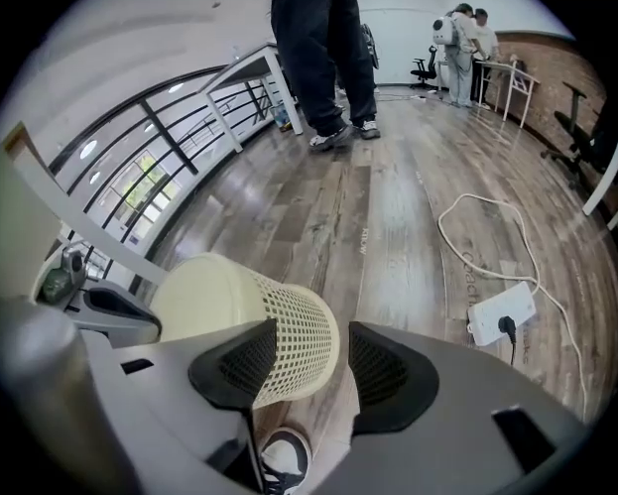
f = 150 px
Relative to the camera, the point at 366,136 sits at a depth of 0.723m.
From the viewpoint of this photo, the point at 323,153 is 0.759m away.
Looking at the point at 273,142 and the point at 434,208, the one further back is the point at 273,142.
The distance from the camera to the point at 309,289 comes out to 0.371m.
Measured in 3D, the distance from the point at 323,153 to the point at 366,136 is 0.280m.
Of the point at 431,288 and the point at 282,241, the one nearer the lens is the point at 431,288.
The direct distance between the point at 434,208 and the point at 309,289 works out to 0.461m.
